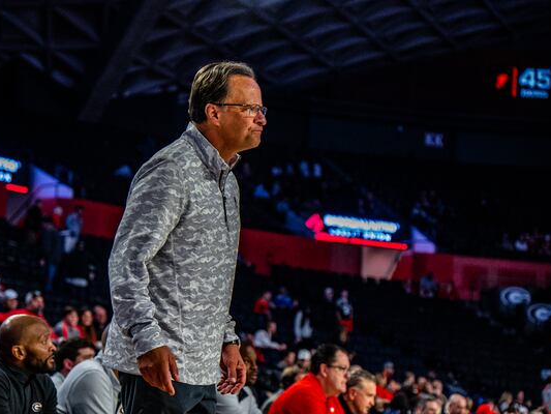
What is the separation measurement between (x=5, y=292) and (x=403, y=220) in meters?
17.4

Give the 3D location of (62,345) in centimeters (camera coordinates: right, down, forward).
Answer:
(-141, 91, 634)

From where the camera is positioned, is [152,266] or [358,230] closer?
[152,266]

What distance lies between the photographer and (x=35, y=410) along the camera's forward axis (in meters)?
4.64

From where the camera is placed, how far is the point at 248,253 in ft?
88.9

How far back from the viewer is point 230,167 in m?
2.92

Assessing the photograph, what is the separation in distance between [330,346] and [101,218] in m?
17.6

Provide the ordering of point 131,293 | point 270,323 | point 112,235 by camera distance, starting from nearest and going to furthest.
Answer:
1. point 131,293
2. point 270,323
3. point 112,235

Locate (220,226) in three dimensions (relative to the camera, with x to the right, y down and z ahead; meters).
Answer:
(-0.16, 0.06, 2.81)

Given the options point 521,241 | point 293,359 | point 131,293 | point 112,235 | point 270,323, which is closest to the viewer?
point 131,293

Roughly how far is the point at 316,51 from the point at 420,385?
1814 cm

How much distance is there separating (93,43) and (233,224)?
20.8 meters

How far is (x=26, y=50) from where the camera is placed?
920 inches

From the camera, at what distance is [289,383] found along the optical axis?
8.78 metres

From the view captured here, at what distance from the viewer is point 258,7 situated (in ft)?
84.1

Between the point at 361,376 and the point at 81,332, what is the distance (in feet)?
12.8

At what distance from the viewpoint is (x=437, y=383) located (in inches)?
530

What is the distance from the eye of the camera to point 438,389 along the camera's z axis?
42.7 ft

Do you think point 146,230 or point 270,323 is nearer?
point 146,230

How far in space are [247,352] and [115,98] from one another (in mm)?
20992

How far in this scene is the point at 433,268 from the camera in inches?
1140

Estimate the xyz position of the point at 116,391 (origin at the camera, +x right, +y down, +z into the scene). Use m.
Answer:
(-0.94, 1.09, 5.68)
